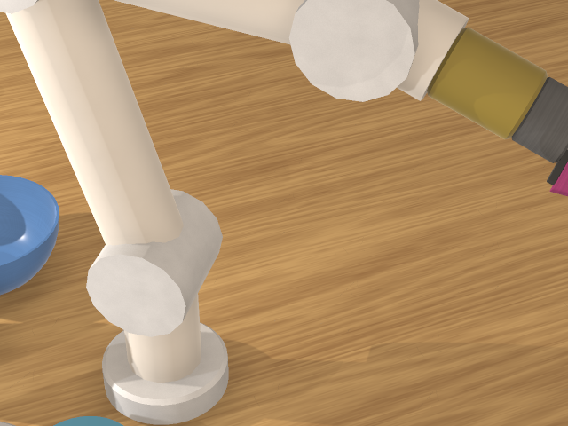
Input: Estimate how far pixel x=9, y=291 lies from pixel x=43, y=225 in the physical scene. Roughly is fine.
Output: 0.1 meters
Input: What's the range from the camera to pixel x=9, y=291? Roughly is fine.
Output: 1.2 meters
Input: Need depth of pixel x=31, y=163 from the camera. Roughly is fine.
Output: 1.4 meters
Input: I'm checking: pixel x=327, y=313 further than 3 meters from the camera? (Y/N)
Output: N
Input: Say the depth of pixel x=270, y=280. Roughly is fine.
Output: 1.2 meters
